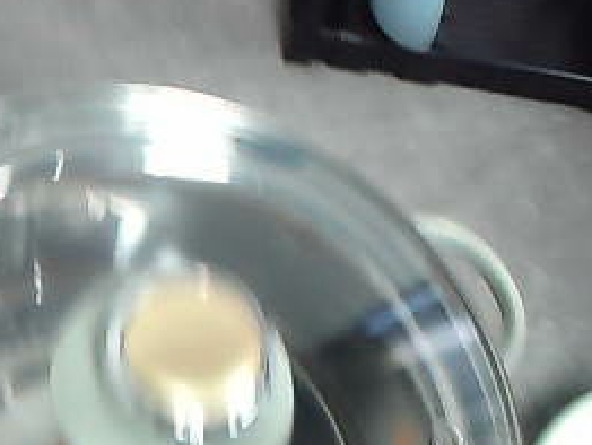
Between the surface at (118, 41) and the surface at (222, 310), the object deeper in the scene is the surface at (118, 41).
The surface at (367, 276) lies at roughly 15.2 in from the camera.
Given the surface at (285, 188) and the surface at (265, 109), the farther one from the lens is the surface at (265, 109).
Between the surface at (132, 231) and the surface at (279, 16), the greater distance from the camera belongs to the surface at (279, 16).
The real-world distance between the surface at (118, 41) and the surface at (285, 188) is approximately 9.1 in.
